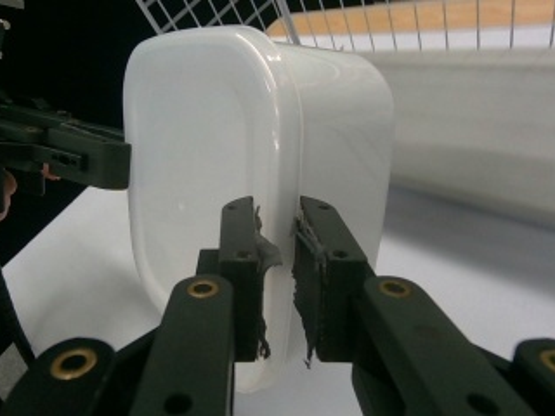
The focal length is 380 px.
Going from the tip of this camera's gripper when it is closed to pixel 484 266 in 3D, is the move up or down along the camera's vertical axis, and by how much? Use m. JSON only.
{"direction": "down", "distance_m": 0.029}

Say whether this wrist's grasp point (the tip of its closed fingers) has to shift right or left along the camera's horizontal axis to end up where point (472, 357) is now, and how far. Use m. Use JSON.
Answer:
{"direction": "right", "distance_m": 0.028}

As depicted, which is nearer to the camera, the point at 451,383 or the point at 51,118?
the point at 451,383

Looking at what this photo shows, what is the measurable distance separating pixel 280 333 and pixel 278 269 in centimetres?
1.9

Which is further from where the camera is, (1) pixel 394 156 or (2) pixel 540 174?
(1) pixel 394 156

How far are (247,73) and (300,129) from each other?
23mm

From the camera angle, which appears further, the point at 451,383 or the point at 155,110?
the point at 155,110

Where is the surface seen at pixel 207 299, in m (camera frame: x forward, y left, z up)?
(0.066, 0.012, -0.016)

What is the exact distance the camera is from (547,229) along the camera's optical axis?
9.42 inches

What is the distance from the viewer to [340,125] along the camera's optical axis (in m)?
0.134

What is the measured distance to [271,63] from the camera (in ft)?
0.335

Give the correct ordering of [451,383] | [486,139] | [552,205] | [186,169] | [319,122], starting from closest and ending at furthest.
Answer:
[451,383], [319,122], [186,169], [552,205], [486,139]

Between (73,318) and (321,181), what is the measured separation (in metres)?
0.331

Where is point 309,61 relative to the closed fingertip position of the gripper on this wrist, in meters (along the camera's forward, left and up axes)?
(0.018, -0.012, 0.057)

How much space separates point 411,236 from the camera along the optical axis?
10.80 inches

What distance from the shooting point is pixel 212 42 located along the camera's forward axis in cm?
12.1

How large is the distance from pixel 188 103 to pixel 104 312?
0.886ft

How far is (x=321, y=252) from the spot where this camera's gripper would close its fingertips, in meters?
0.033

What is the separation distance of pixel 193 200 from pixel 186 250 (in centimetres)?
2.4

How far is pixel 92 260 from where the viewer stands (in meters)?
0.397

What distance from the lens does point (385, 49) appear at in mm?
413

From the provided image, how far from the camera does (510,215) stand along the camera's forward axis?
0.247 m

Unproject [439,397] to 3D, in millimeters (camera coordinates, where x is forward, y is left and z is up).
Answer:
(48, -20, -23)

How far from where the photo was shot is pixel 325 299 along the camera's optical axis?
0.251ft

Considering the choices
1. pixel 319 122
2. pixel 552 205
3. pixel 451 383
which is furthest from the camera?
pixel 552 205

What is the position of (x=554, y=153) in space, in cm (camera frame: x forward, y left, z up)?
(25.8, -17.7, 3.5)

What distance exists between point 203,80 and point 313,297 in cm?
8.9
